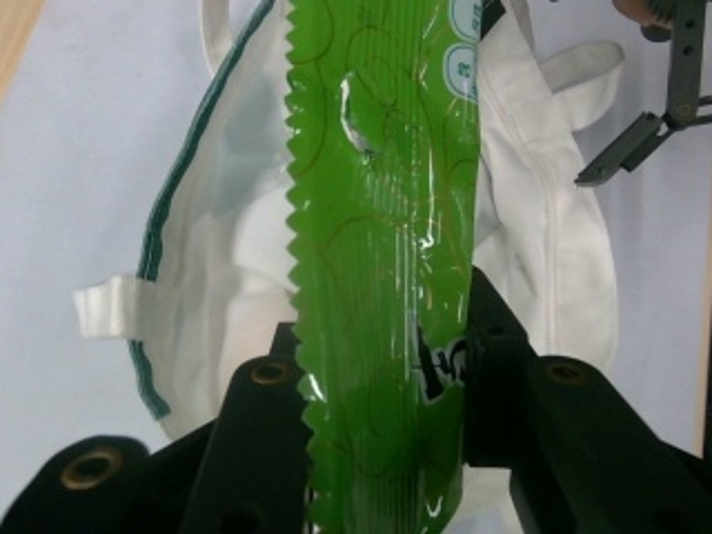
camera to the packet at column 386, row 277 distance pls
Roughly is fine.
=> 7 cm.
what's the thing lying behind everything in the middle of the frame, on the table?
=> a white fabric bag
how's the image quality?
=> a bit soft and grainy
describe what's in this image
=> A black gripper holds a shiny green packet over an open white fabric bag with dark green trim, with part of another robot arm or gripper at the top right.
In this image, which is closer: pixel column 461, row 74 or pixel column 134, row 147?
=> Pixel column 461, row 74.
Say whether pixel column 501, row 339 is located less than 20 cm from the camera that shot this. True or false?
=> True.
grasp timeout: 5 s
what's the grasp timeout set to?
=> The grasp timeout is set to 5 s.
